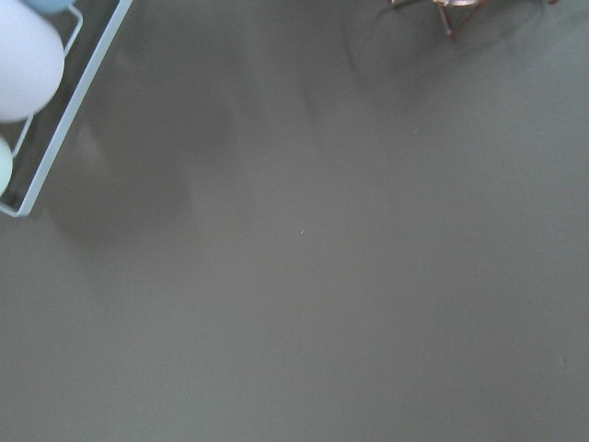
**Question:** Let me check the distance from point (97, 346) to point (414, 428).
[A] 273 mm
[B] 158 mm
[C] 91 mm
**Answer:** [A]

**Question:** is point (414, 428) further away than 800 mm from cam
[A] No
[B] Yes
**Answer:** [A]

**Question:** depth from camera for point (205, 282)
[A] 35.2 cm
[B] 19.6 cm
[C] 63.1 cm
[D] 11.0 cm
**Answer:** [A]

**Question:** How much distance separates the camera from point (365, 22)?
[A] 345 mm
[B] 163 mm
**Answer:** [A]

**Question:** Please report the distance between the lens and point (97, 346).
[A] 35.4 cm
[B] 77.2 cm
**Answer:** [A]

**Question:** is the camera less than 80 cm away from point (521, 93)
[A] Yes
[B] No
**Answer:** [A]

